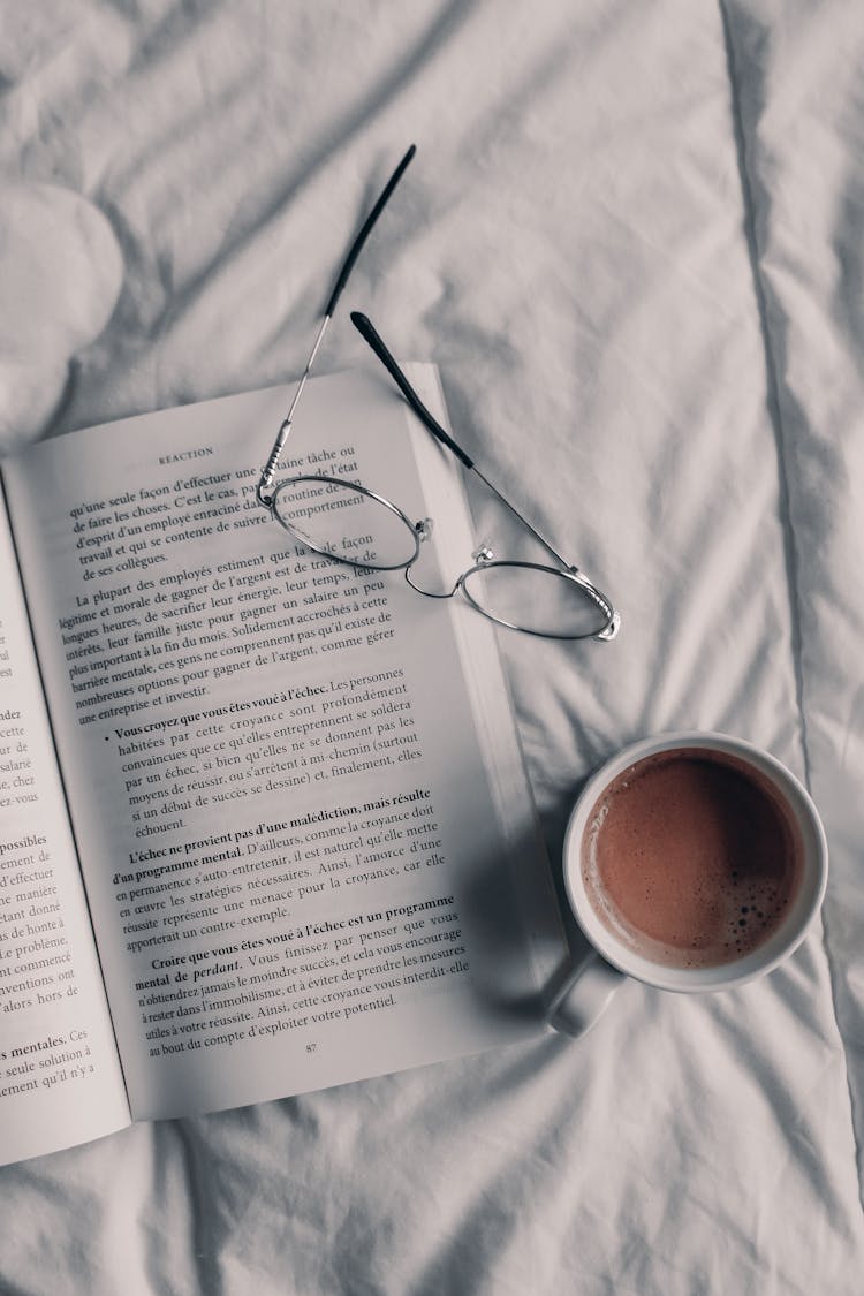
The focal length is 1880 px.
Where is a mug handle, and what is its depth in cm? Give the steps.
Position in the image: (584, 995)
Opposite edges: (559, 1029), (607, 963)
Span in the image = sqrt((607 - 559)^2 + (1029 - 963)^2) = 82 px
True span: about 2.6 cm
Distance = focal length * true span / span in the image = 1880 * 2.6 / 82 = 59.6 cm
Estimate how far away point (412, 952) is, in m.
0.604
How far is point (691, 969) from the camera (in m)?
0.584
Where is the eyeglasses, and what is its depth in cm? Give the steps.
Position in the image: (404, 538)
Opposite edges: (300, 383), (599, 639)
Span in the image = sqrt((599 - 300)^2 + (639 - 383)^2) = 394 px
True span: about 12.7 cm
Distance = focal length * true span / span in the image = 1880 * 12.7 / 394 = 60.6 cm
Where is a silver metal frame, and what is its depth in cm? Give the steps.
Position in the image: (460, 582)
Opposite edges: (271, 497), (615, 626)
Span in the image = sqrt((615 - 271)^2 + (626 - 497)^2) = 367 px
True span: about 11.9 cm
Distance = focal length * true span / span in the image = 1880 * 11.9 / 367 = 61.0 cm
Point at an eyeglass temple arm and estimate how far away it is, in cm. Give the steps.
Position in the image: (323, 325)
Opposite edges: (258, 501), (414, 144)
Span in the image = sqrt((414 - 258)^2 + (501 - 144)^2) = 390 px
True span: about 12.7 cm
Distance = focal length * true span / span in the image = 1880 * 12.7 / 390 = 61.2 cm
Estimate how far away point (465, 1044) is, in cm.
60.4
